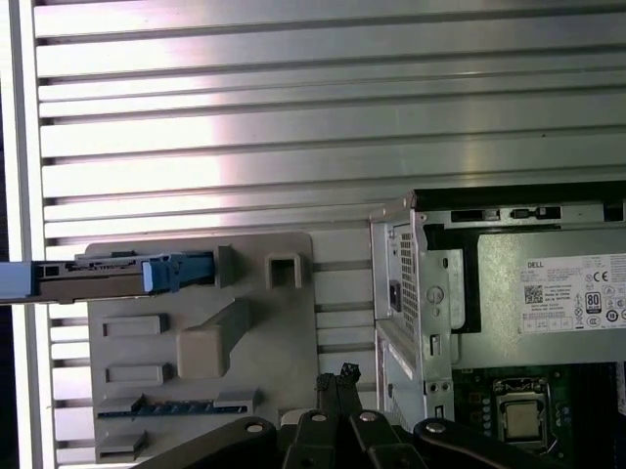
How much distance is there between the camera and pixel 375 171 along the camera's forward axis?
375 mm

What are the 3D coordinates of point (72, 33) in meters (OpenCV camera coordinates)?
(-0.236, -0.204, 0.379)

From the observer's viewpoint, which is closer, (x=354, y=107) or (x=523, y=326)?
(x=523, y=326)

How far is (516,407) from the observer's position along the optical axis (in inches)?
13.79

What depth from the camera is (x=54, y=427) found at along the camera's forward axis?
376 mm

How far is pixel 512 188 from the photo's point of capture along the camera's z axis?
0.677 feet

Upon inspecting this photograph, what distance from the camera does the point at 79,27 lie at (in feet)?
1.242

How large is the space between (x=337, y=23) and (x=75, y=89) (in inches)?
10.46

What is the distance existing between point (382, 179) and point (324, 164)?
58mm

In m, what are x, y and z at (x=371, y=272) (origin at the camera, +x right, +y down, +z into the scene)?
(0.057, 0.031, 0.374)

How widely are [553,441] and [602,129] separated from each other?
11.82 inches

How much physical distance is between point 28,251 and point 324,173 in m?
0.302

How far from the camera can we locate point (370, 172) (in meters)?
0.375

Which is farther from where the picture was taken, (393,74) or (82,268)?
(393,74)

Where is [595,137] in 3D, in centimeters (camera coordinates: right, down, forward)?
(27.6, -10.0, 37.3)

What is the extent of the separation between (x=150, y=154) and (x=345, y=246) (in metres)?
0.211

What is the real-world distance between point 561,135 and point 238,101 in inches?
12.48

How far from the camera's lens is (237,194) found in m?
0.376

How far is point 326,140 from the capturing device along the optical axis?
376 millimetres

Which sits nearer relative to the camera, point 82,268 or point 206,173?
point 82,268

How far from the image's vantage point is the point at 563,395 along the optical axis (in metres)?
0.356
